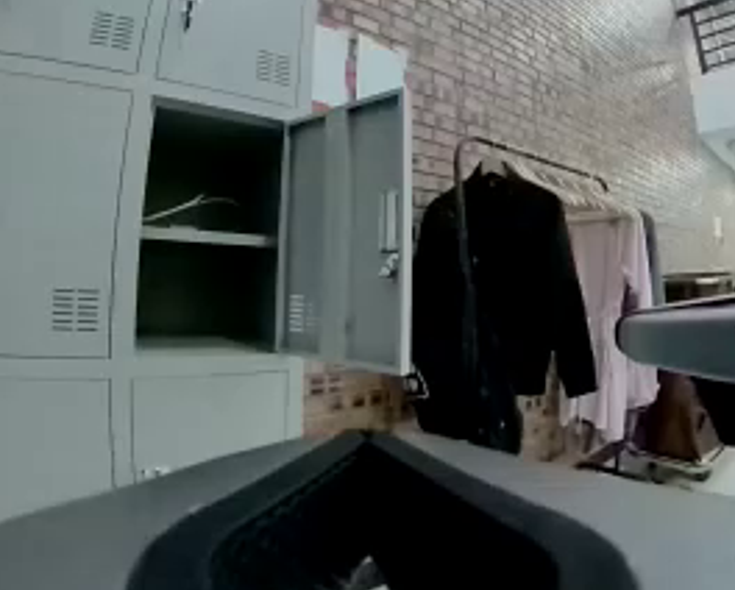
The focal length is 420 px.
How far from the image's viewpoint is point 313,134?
0.688m

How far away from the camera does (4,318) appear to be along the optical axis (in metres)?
0.486

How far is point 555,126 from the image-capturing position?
1869 mm

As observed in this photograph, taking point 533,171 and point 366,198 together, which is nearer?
point 366,198

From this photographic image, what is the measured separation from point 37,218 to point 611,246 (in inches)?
70.09

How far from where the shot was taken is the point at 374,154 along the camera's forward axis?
609 mm

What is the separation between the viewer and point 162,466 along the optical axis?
62.0cm

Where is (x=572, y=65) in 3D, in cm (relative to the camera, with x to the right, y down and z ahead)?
(116.0, -123.5, 198.2)

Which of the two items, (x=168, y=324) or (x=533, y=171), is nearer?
(x=168, y=324)

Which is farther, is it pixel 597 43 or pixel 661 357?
pixel 597 43

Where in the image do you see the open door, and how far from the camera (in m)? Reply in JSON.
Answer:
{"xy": [354, 226], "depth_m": 0.631}

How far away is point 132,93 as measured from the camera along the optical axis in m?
0.561

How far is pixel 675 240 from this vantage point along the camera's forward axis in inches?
109.93

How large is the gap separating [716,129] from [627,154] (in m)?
2.059

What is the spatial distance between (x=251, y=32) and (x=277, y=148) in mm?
229

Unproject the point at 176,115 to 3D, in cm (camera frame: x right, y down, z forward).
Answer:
(-33.0, -30.2, 63.6)

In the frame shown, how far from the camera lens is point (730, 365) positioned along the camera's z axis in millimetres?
146

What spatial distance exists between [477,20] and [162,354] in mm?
1797
